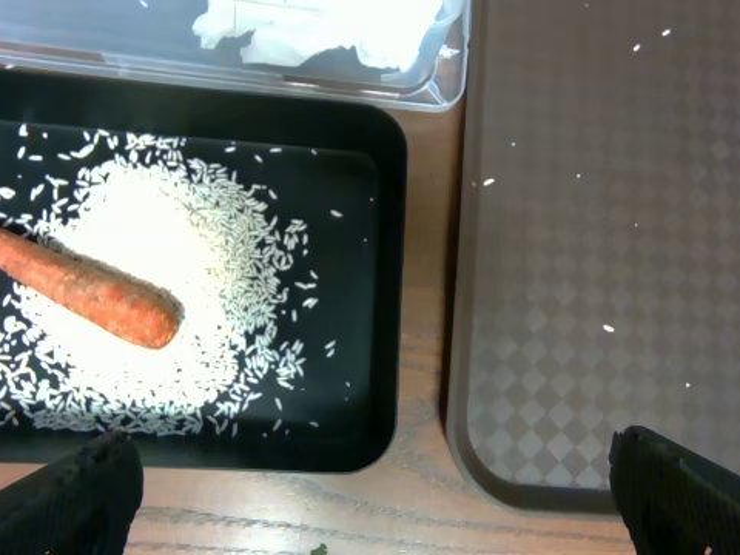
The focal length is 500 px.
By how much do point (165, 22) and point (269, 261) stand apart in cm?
14.9

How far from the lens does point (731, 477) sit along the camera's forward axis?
0.073m

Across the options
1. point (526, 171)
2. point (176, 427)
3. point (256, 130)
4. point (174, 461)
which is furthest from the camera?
point (526, 171)

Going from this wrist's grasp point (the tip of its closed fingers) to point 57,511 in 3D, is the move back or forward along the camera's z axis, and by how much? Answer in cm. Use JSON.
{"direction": "back", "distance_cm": 2.5}

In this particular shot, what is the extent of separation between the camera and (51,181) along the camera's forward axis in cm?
27.9

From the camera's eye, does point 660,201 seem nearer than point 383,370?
No

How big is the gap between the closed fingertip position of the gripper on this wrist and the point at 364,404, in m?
0.184

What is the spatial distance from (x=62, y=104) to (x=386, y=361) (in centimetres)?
22.6

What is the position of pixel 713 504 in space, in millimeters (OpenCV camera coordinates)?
(47, 31, 68)

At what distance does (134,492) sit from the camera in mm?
95

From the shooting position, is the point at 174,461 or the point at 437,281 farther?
the point at 437,281

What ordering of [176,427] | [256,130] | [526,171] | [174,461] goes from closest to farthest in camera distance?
[174,461], [176,427], [256,130], [526,171]

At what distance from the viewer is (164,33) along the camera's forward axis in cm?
29.1

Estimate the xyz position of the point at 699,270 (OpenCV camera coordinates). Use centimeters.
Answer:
(20.6, -0.4, 31.0)

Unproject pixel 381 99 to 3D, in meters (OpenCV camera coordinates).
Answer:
(0.007, -0.109, 0.307)

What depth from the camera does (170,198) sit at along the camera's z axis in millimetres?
284

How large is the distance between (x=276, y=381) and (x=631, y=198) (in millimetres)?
244

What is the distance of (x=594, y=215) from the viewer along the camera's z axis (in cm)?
30.9

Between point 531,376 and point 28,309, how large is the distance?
279 mm

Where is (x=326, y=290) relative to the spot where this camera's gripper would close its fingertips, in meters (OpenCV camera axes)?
(-0.024, -0.026, 0.190)

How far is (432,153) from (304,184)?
81 millimetres

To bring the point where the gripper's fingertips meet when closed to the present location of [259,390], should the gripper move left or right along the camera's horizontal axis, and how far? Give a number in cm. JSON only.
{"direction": "left", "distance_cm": 5.9}

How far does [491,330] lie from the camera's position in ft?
0.952

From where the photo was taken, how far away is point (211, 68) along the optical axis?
0.295 metres

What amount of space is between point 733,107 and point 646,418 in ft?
0.719

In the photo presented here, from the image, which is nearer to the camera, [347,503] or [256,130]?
[347,503]

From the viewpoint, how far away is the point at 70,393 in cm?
26.0
